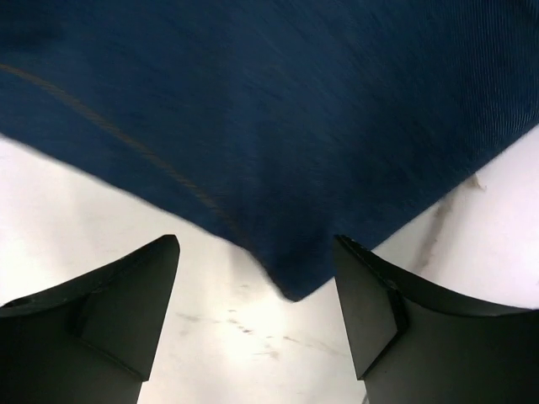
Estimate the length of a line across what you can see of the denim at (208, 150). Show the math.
Actual size ≈ 24.5 cm
Edge pixels: (39, 150), (503, 150)
Apparent size = 503 − 39 = 464 px
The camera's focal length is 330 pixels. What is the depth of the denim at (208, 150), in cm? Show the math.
Depth = focal length × actual size ÷ apparent size = 330 × 24.5 ÷ 464 = 17.4 cm
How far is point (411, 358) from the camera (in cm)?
6.9
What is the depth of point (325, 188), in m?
0.186
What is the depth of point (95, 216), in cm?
21.3
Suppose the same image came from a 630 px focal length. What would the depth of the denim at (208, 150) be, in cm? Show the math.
Depth = focal length × actual size ÷ apparent size = 630 × 24.5 ÷ 464 = 33.3 cm
